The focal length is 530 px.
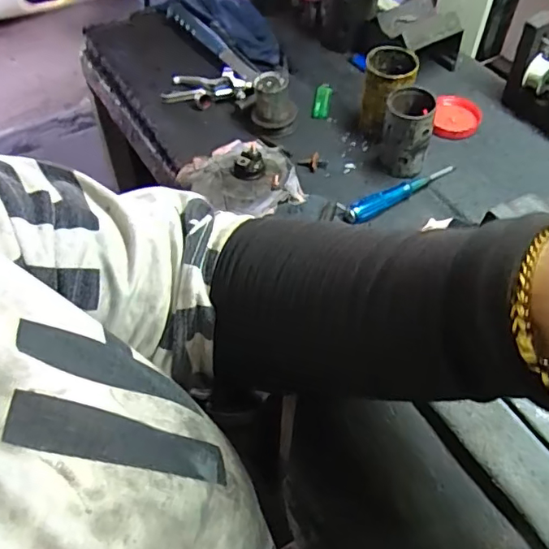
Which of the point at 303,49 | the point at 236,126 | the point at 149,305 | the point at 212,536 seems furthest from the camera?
the point at 303,49

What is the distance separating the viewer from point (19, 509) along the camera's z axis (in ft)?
0.523

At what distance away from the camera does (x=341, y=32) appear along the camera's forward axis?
103.3 cm

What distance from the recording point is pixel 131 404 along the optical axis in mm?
211

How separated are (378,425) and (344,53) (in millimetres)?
890

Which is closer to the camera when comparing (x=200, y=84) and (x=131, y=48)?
(x=200, y=84)

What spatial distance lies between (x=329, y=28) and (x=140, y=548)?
105.8cm

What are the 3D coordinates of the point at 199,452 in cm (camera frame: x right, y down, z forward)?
(-3.0, 7.2, 21.1)

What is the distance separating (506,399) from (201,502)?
6.26 inches

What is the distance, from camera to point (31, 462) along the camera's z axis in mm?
172

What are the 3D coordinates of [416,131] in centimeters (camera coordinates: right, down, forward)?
(19.2, -19.2, 71.2)

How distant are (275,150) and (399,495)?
0.641 meters

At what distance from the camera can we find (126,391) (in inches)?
8.35

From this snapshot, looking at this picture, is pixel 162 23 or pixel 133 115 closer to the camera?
pixel 133 115

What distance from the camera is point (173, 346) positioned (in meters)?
0.264

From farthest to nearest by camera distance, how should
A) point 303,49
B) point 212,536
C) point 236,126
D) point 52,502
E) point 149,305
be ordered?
point 303,49, point 236,126, point 149,305, point 212,536, point 52,502

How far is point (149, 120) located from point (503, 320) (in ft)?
2.861

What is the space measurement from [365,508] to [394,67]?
70.0 centimetres

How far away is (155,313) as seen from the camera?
0.847ft

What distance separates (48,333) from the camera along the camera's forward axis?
20.5cm

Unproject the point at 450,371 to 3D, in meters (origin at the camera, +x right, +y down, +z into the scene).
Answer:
(0.057, 0.031, 0.167)

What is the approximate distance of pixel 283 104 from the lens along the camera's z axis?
0.823 metres

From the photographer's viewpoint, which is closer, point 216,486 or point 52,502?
point 52,502
